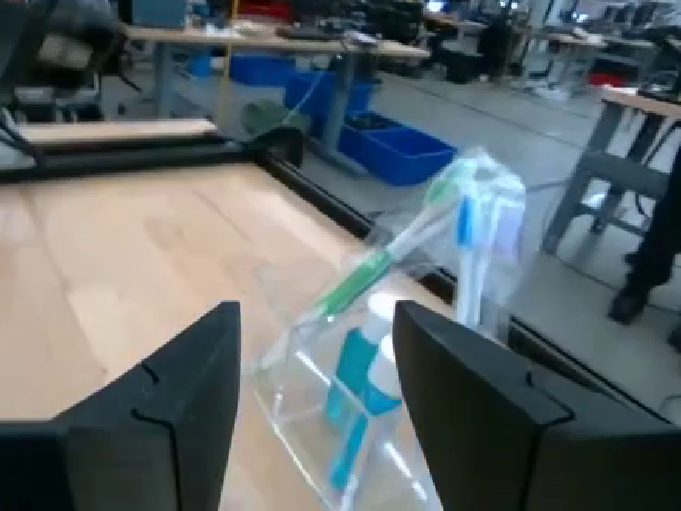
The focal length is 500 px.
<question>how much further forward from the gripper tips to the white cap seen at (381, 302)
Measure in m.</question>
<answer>0.145 m</answer>
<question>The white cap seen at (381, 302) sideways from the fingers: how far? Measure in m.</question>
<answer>0.050 m right</answer>
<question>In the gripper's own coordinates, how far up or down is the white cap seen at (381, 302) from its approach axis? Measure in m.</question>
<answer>0.074 m down</answer>
